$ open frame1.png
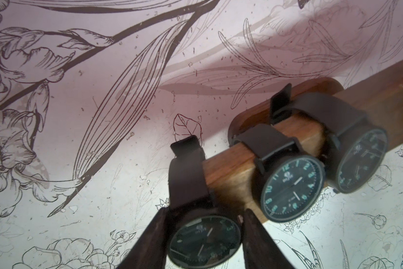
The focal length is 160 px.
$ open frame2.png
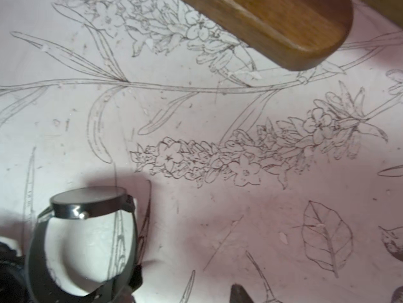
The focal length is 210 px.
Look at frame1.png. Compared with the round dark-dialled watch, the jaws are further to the left in the image.
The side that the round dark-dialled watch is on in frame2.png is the left.
